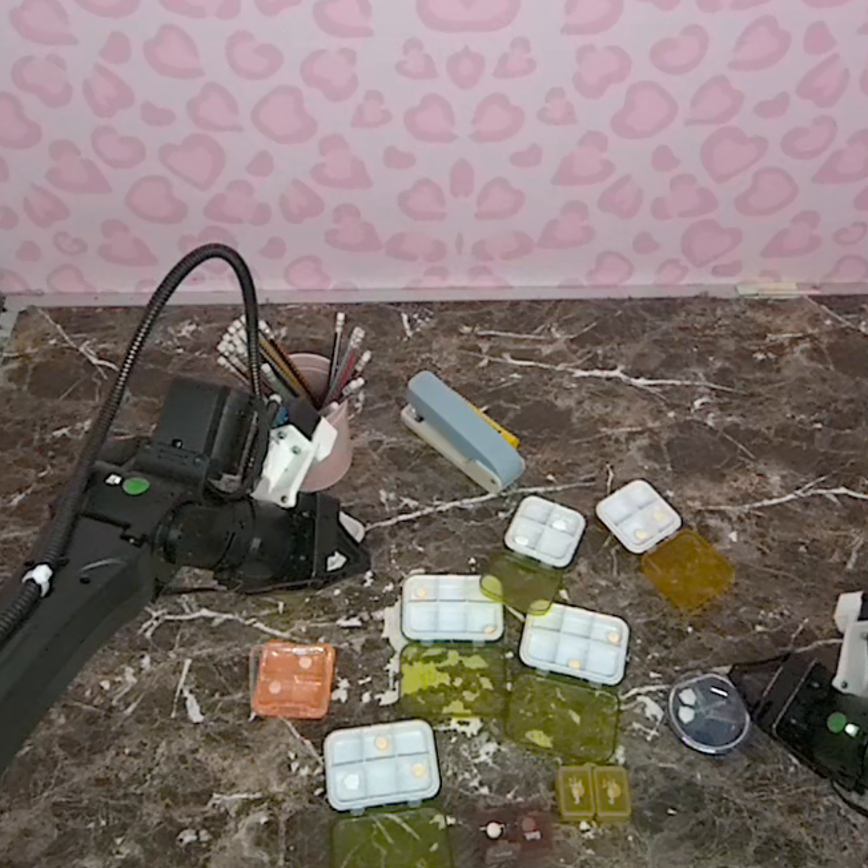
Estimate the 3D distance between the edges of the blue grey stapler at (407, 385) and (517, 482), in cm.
15.5
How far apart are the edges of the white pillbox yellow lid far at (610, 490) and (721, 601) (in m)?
0.153
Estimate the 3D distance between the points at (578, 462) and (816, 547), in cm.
25.4
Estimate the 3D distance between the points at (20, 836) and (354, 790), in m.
0.283
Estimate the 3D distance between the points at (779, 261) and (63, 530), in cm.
96.5
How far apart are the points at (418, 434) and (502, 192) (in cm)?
30.4
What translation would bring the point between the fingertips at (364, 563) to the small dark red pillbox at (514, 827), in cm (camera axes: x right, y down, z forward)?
12.6, 23.0, 3.3
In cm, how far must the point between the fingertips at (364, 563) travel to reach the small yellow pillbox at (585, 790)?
27.0
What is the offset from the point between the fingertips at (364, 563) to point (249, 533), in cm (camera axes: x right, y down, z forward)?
-7.5, -4.3, -11.5
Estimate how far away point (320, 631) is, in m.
0.951
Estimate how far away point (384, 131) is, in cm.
109.7
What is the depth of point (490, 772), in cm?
86.7
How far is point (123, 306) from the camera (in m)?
1.235
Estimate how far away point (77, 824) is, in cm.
84.5
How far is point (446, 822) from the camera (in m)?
0.837
